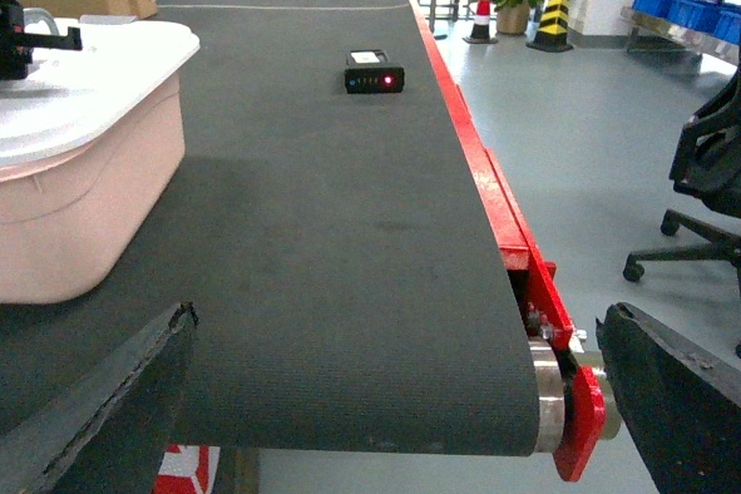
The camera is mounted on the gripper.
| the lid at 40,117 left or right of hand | Left. |
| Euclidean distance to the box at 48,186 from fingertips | 31.2cm. |
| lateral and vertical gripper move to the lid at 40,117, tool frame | Left by 21.4cm / down by 4.5cm. |
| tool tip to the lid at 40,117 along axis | 23.5cm. |
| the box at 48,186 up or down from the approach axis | Down. |
